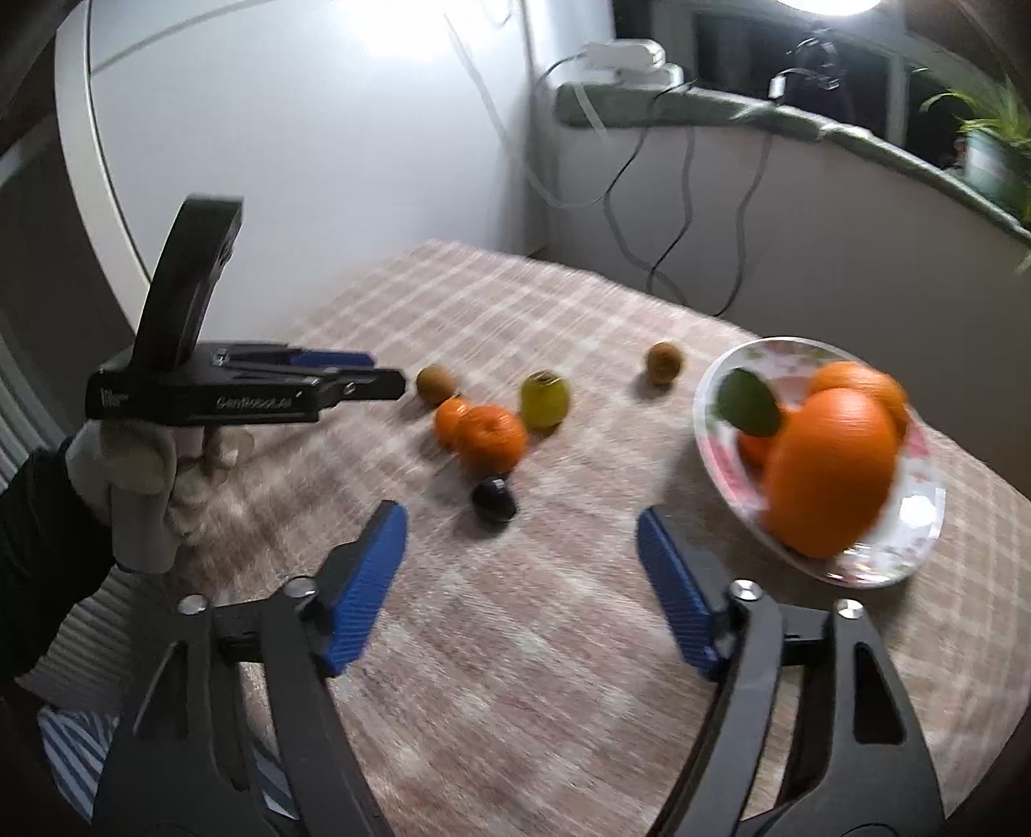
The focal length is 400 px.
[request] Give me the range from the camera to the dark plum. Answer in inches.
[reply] around 7.5 inches
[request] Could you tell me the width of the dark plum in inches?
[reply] around 0.8 inches
